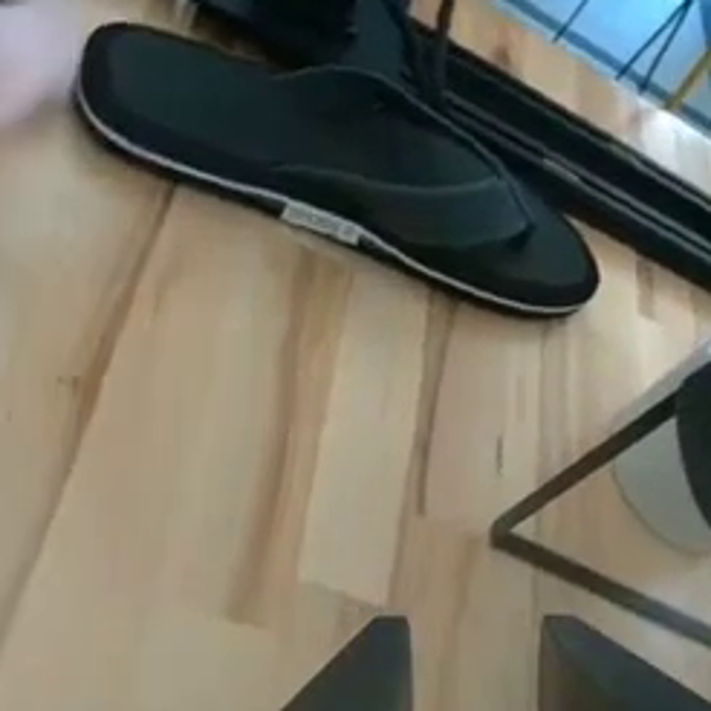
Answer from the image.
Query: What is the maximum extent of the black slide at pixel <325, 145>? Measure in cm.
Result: 28.5
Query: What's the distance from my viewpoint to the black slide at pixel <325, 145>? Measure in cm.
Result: 45.4
